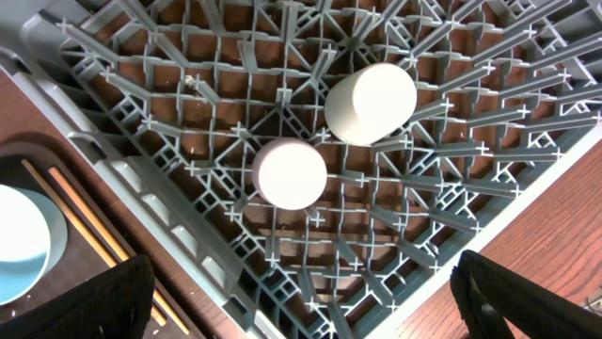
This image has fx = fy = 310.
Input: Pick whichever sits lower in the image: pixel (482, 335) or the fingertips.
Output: Pixel (482, 335) is lower in the image.
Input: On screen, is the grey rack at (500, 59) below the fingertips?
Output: No.
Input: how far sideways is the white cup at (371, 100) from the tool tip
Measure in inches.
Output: Roughly 2.4 in to the right.
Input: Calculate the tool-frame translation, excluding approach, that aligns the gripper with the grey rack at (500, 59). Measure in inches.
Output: You'd move 9.4 in to the right and 1.5 in up.
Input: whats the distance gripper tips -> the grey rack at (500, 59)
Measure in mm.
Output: Roughly 392 mm.
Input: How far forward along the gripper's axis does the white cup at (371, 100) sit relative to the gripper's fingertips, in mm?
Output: Approximately 187 mm.
